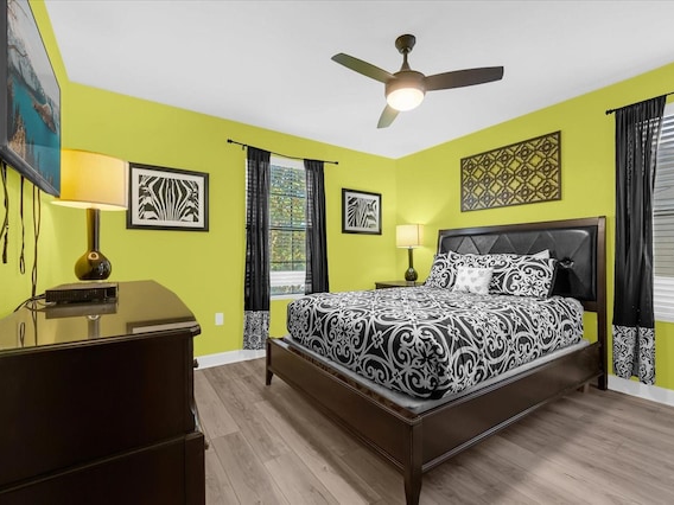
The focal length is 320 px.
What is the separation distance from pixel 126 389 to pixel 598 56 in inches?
138

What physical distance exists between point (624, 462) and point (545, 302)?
1.07 m

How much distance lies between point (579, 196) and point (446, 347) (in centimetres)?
249

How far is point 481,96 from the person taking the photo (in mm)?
3008

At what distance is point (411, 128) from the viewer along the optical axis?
3776 mm

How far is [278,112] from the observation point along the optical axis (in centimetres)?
335

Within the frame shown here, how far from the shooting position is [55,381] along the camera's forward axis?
2.23 ft

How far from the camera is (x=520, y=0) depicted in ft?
6.23

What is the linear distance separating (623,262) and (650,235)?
28 cm

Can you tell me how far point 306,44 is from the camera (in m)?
2.29

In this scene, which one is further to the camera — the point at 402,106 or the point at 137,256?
the point at 137,256

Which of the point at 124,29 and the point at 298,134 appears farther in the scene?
the point at 298,134

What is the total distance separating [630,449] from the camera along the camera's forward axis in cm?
193

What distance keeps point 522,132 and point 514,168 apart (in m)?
0.39

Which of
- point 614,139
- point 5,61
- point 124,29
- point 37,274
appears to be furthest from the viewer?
point 614,139

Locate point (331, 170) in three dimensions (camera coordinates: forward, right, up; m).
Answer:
(4.31, -0.07, 1.11)

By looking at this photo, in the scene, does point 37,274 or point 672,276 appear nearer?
point 37,274

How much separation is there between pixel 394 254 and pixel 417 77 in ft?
10.3

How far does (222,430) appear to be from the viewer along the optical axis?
7.15 feet

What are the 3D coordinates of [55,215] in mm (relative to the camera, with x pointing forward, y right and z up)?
(2475, -2174, 289)

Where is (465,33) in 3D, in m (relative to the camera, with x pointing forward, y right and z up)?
(2.17, 0.88, 1.49)

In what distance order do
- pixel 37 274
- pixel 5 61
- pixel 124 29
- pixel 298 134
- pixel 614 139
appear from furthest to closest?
1. pixel 298 134
2. pixel 614 139
3. pixel 124 29
4. pixel 37 274
5. pixel 5 61

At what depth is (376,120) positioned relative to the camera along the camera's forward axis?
11.7 feet
